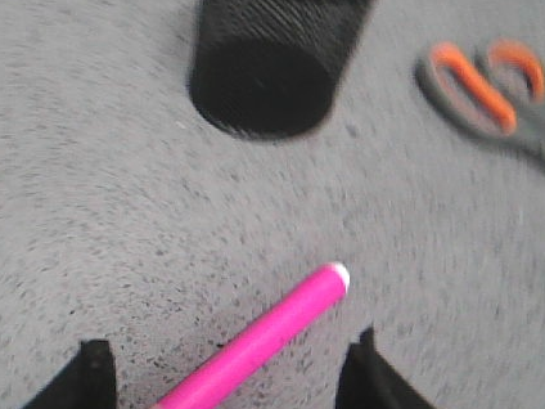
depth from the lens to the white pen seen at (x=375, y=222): Not found.
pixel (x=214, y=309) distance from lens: 271 millimeters.
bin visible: YES.
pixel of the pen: (x=244, y=368)
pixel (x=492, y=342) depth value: 282 millimeters.
